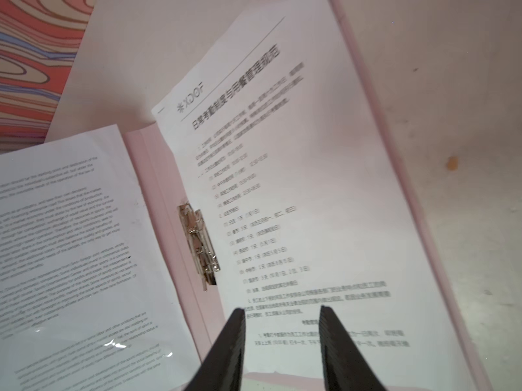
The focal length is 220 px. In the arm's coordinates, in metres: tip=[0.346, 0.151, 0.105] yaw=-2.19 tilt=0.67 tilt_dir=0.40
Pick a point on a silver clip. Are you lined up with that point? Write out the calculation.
Silver clip: pixel (205, 258)
Where the gripper would land if it went straight down: (343, 250)
Gap right in the picture ≈ -0.164 m
Gap up in the picture ≈ -0.042 m
Picture right, in the arm's axes = (cos(yaw), sin(yaw)) = (cos(-2.19), sin(-2.19)) = (-0.580, -0.814)
Picture up, in the arm's axes = (-sin(yaw), cos(yaw)) = (0.814, -0.580)
Move = gap right × picture right + gap up × picture up = -0.164 × (-0.580, -0.814) + (-0.042) × (0.814, -0.580) = (0.061, 0.158) m
Goal = tip + move = (0.346, 0.151) + (0.061, 0.158) = (0.407, 0.309) m
Length of the move = √(0.061² + 0.158²) = 0.169 m
Lined up (within 0.02 m)? 0.169 ≥ 0.02, so no
